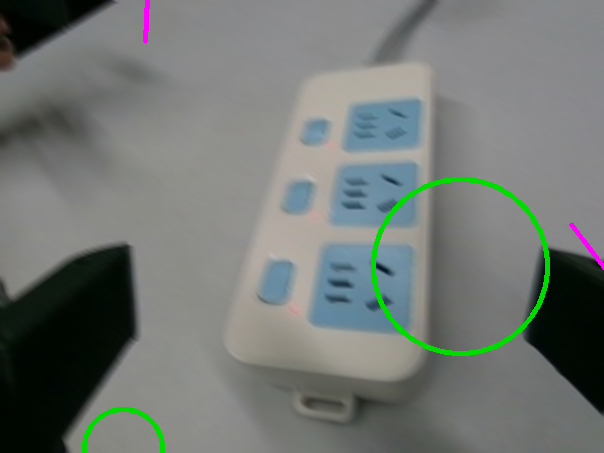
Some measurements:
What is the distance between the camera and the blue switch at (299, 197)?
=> ~18.0 centimeters
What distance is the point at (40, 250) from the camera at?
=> ~25.4 centimeters
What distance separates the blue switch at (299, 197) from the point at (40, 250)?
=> ~18.3 centimeters
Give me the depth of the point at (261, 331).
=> ~14.6 centimeters
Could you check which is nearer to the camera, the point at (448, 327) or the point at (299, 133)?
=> the point at (448, 327)
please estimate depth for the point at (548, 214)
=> ~17.5 centimeters
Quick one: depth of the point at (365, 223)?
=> ~16.1 centimeters
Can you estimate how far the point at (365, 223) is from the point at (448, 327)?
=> ~5.1 centimeters
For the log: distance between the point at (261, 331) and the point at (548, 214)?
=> ~12.9 centimeters
